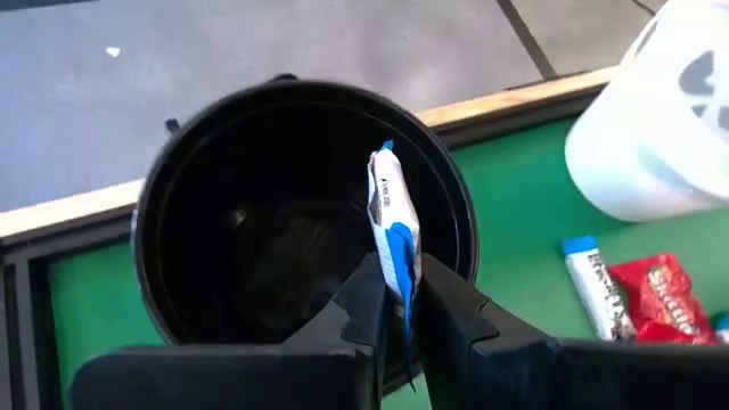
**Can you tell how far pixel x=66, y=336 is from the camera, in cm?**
Close to 22.1 centimetres.

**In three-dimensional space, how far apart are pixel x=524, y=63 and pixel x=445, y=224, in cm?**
~164.8 centimetres

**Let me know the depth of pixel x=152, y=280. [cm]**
Maybe 14.4 centimetres.

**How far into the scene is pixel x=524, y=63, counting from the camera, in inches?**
The depth is 61.7 inches.

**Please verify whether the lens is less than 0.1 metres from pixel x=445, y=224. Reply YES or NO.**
NO

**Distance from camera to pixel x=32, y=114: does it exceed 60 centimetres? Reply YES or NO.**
YES

